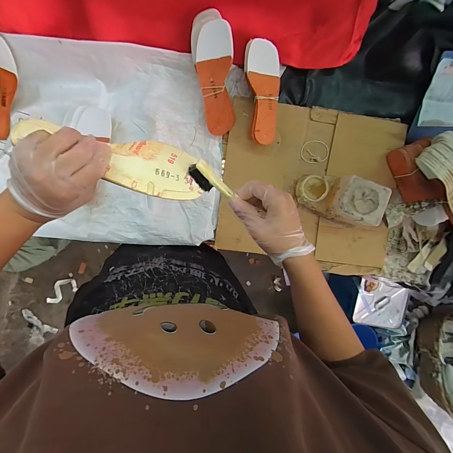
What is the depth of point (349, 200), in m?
0.637
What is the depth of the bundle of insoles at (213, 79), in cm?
63.8
